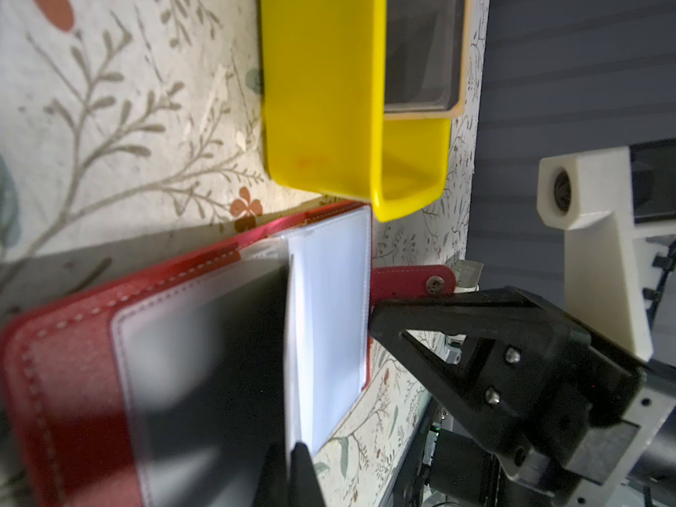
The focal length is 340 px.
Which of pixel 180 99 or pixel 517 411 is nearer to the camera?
pixel 180 99

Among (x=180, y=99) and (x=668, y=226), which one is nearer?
(x=180, y=99)

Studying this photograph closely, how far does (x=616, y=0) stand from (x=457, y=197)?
336 mm

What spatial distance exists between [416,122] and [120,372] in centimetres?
14.9

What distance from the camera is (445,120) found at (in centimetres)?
16.1

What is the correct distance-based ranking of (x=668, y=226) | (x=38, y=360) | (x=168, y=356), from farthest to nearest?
(x=668, y=226) → (x=168, y=356) → (x=38, y=360)

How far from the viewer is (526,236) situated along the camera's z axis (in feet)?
2.037

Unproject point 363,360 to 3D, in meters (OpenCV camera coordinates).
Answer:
(0.012, 0.054, 0.187)

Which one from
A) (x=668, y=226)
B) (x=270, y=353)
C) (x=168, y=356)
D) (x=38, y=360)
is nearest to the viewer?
(x=38, y=360)

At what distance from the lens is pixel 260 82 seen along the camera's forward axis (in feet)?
0.348

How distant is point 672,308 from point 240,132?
67.5 centimetres

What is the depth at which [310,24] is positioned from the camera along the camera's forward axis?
9.1 cm

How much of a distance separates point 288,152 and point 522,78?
614mm

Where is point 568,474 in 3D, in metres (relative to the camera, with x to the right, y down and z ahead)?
(0.094, 0.086, 0.156)

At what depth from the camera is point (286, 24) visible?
95 millimetres

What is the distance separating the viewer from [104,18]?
0.205 ft

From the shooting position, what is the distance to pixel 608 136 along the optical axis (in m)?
0.560

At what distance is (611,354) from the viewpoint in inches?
6.33

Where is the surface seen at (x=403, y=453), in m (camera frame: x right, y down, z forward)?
(0.062, 0.185, 0.347)

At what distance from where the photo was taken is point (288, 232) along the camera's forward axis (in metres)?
0.114

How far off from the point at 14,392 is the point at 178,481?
0.046 m

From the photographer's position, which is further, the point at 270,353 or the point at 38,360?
the point at 270,353

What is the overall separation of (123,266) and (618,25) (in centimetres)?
69.6
